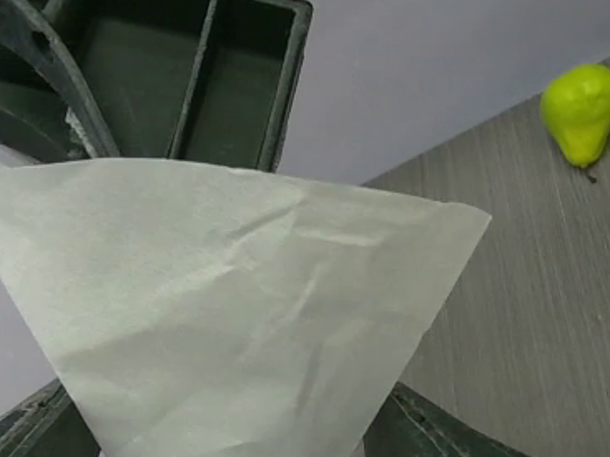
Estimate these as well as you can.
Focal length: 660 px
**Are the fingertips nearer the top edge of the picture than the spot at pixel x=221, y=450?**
Yes.

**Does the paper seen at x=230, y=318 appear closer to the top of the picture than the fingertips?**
Yes.

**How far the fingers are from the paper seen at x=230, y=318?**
3.6 cm.

